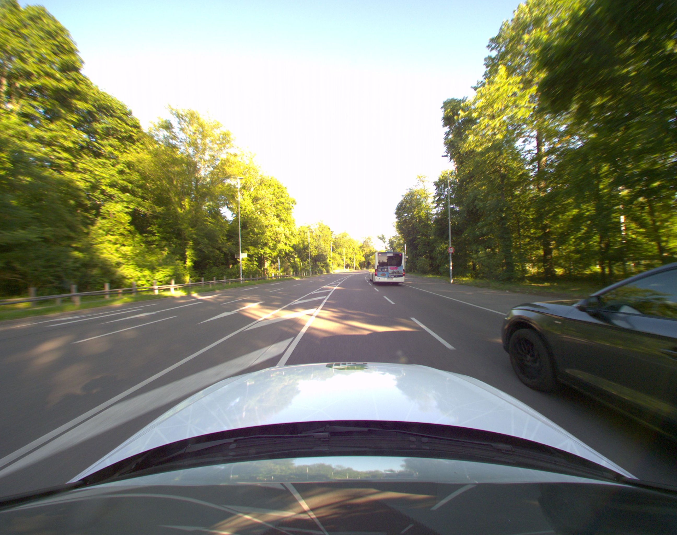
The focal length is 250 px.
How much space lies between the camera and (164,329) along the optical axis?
6775 millimetres

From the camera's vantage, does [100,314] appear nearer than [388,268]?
Yes

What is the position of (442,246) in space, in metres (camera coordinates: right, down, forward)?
(10.92, -2.10, 27.83)

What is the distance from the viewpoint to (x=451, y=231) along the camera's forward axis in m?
27.4

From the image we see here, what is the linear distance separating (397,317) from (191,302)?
35.6 ft

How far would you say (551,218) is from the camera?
1620cm

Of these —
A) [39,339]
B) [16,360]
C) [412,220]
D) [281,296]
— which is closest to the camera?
[16,360]

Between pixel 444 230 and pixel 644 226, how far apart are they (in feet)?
49.6

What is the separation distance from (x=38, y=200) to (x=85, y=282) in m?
6.00

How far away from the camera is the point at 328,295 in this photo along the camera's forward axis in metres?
14.9

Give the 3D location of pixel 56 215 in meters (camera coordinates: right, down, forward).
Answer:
(-17.10, -2.96, 15.11)

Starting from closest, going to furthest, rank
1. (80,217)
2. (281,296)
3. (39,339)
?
1. (39,339)
2. (281,296)
3. (80,217)

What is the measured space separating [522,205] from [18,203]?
103ft

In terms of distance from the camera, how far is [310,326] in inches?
270

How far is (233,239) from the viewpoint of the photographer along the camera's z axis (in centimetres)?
2985

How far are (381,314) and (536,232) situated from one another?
22.8 meters

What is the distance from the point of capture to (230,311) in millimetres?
9660

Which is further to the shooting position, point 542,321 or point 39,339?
point 39,339

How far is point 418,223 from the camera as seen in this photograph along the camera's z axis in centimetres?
4437

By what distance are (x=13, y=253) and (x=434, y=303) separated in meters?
23.2

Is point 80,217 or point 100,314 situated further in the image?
point 80,217

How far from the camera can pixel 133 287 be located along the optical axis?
17.4 metres

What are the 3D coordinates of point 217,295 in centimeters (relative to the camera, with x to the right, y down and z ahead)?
(-834, 193, 1685)
